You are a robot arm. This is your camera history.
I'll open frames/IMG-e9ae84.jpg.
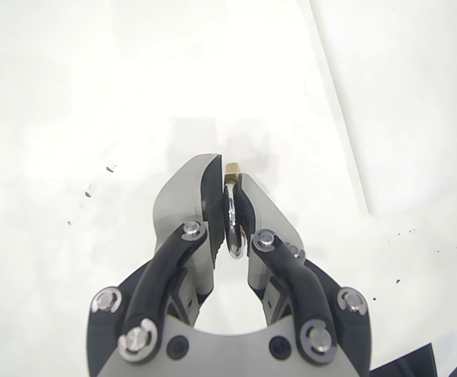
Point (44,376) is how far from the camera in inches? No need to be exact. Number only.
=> 8
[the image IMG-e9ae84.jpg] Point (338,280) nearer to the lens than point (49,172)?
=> No
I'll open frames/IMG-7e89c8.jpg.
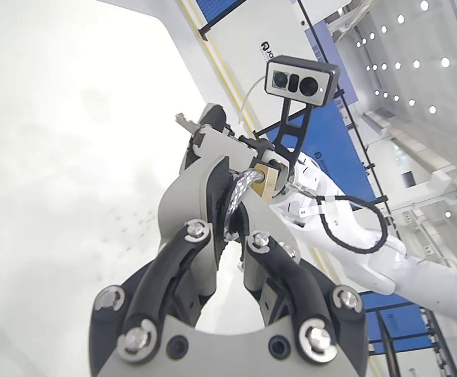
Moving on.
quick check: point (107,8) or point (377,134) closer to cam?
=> point (107,8)
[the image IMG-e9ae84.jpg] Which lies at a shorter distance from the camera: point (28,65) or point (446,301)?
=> point (28,65)
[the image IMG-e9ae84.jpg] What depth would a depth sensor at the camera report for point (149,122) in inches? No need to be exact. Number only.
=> 6
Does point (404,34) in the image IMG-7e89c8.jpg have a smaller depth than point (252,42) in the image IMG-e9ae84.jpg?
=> No
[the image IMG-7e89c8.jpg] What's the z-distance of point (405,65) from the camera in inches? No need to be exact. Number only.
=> 216
